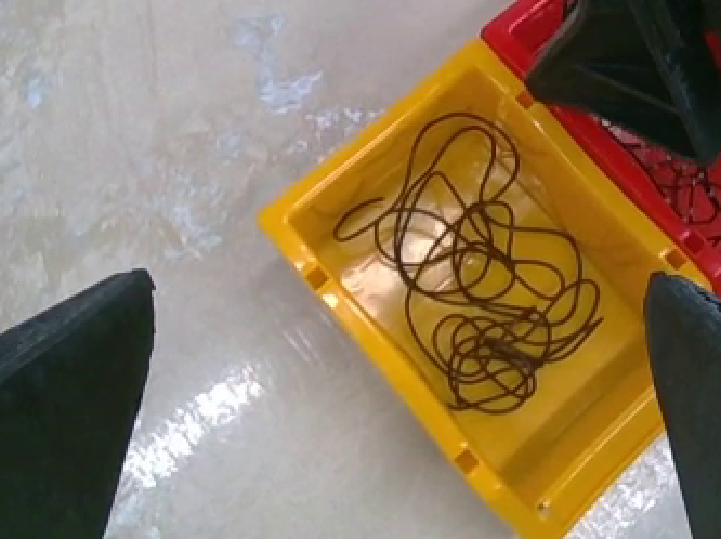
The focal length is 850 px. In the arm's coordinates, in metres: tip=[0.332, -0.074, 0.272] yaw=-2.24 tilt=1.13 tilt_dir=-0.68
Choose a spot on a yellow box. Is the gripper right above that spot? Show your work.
Yellow box: at (542, 462)
Going straight down, the gripper lands at: (403, 351)
Gap right in the image ≈ 0.062 m
Gap up in the image ≈ -0.044 m
Image right, in the arm's axes = (cos(yaw), sin(yaw)) = (cos(-2.24), sin(-2.24)) = (-0.620, -0.784)
Image up, in the arm's axes = (-sin(yaw), cos(yaw)) = (0.784, -0.620)
Move = gap right × image right + gap up × image up = 0.062 × (-0.620, -0.784) + (-0.044) × (0.784, -0.620) = (-0.073, -0.021) m
Goal = tip + move = (0.332, -0.074) + (-0.073, -0.021) = (0.259, -0.095) m
Length of the move = √((-0.073)² + (-0.021)²) = 0.076 m
Lined up (within 0.02 m)? 0.076 ≥ 0.02, so no
